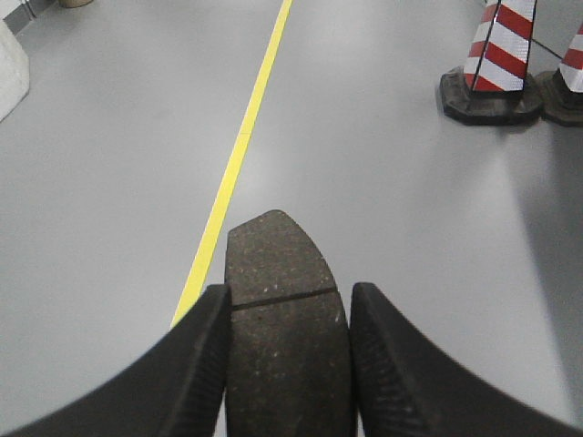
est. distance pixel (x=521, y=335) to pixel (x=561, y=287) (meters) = 0.21
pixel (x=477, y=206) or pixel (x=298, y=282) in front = pixel (x=298, y=282)
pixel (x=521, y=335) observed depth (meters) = 1.16
